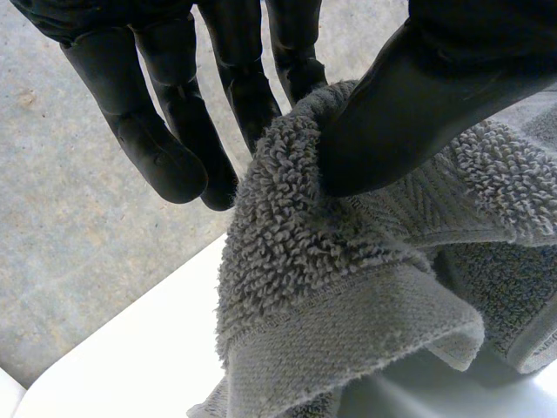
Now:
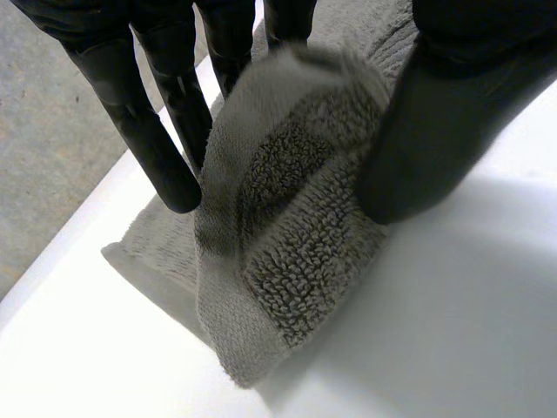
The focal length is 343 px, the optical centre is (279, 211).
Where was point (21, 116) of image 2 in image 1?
[115, 231]
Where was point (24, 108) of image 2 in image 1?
[119, 226]
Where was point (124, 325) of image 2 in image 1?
out of view
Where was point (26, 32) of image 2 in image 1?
[139, 178]
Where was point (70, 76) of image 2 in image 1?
[157, 209]
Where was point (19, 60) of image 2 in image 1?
[128, 195]
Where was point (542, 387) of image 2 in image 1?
out of view
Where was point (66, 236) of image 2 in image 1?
[114, 329]
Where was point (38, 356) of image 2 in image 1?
out of view
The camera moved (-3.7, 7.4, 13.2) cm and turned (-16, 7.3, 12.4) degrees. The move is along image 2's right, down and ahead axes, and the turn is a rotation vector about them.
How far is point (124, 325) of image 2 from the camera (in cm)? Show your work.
In image 1: out of view, so can't triangulate
Depth by eye ≈ 23.2 cm
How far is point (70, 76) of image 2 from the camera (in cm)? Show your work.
In image 1: (157, 209)
Lens distortion: small
Corrected for the turn = (157, 209) rotated by (16, -7.3, -12.4) degrees = (92, 143)
Disparity in y = 143 - 76 = 67 px
Pixels from centre = 143 - 211 = -68 px
Depth = (focal length * move down - pixels from centre * move ahead) / disparity = (343 * 7.4 - (-68) * 13.2) / 67 = (2538.2 - (-897.6)) / 67 = 3435.8 / 67 = 51.3 cm
